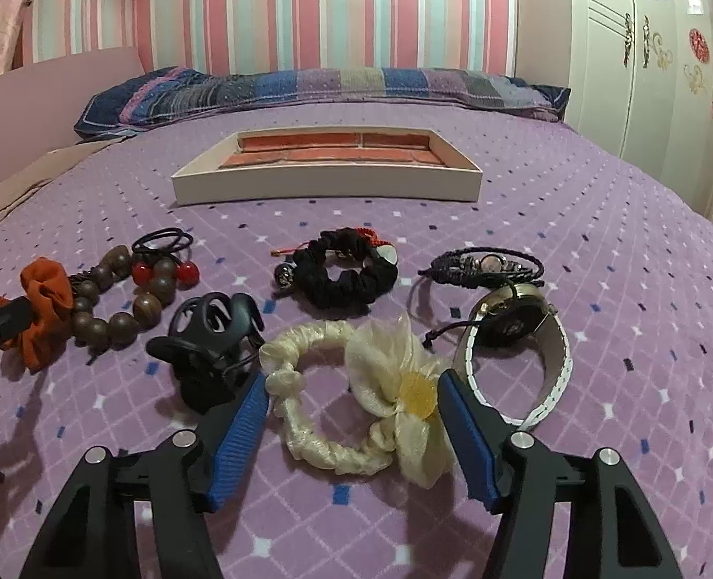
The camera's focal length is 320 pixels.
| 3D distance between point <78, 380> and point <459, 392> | 20.0 cm |
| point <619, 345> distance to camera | 14.7 cm |
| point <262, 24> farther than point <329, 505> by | 118.0 cm |
